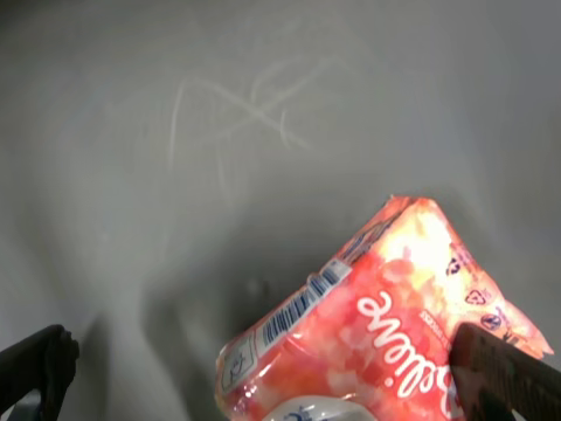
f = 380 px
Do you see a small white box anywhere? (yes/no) no
Does the photo show a pink packet? (yes/no) yes
